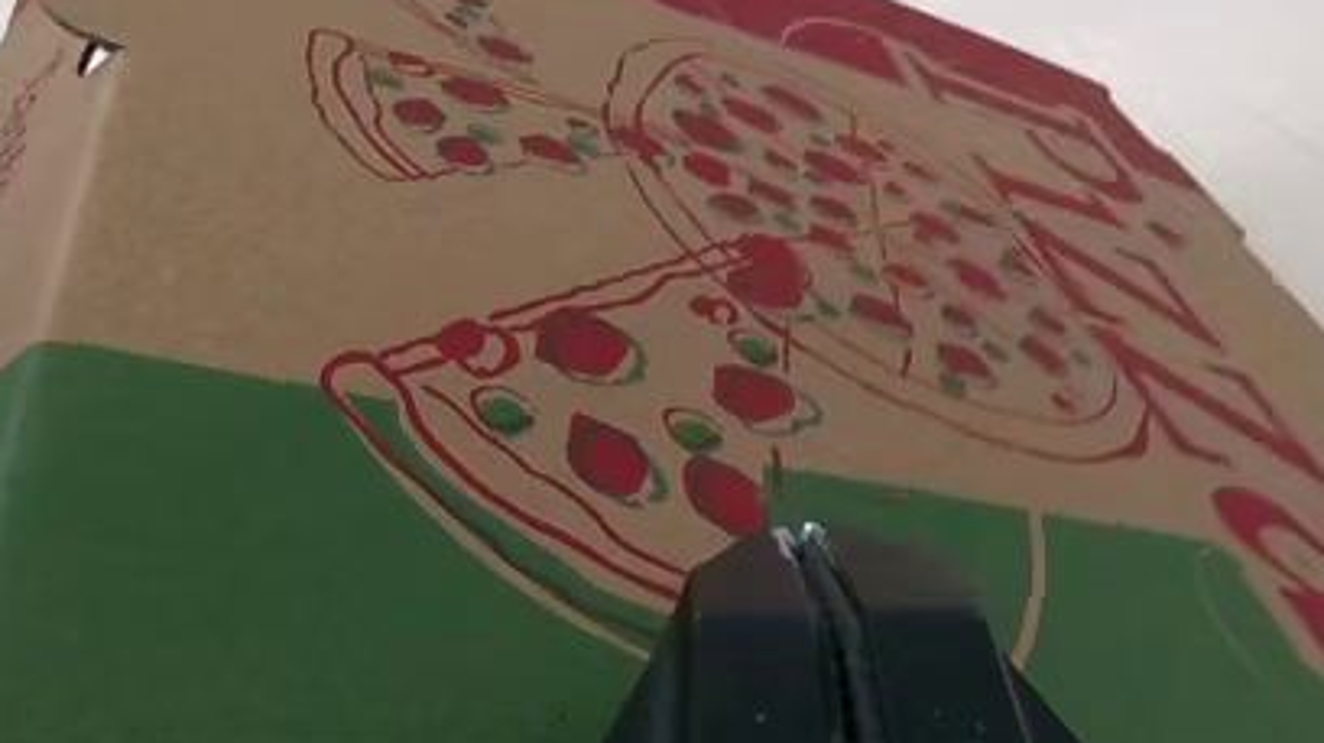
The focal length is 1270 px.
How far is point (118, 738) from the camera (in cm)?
7.7
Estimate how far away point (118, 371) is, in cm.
9.9
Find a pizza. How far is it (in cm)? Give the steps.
Location: (884, 261)
Edges: (611, 99), (1139, 412)
Size in pixels = sqrt((1139 - 611)**2 + (412 - 99)**2) = 614 px
True size ~ 8.6 cm
Depth = focal length * true size / size in pixels = 1270 * 8.6 / 614 = 17.8 cm
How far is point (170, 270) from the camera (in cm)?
11.0
